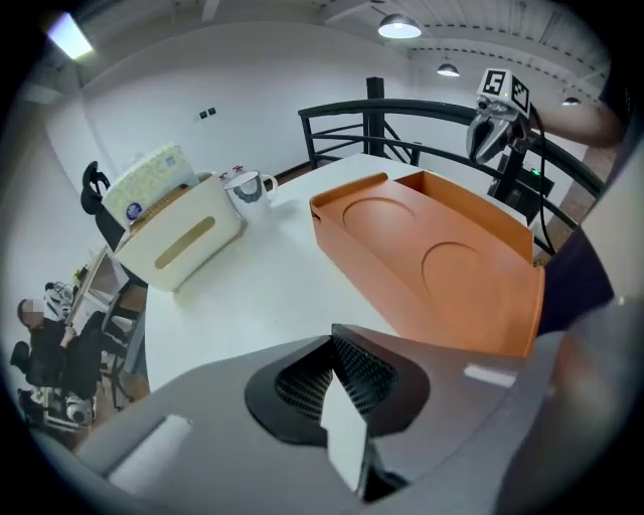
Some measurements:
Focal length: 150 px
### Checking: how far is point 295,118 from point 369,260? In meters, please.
Close to 2.717 meters.

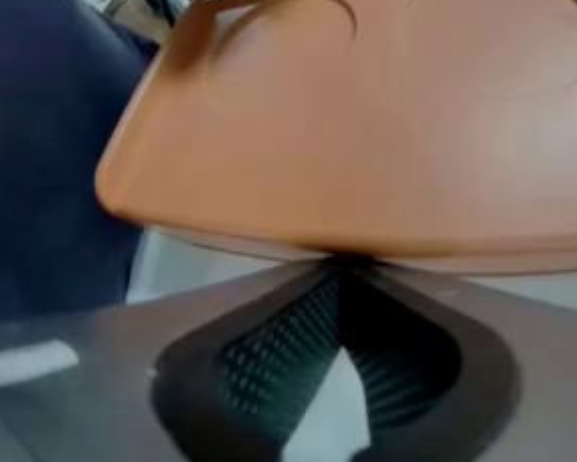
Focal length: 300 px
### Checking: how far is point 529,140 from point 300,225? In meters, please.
Close to 0.078 meters.

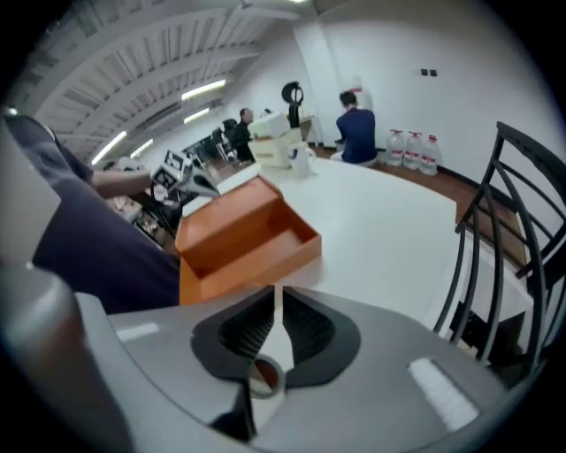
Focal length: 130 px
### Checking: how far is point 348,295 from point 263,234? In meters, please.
Close to 0.206 meters.

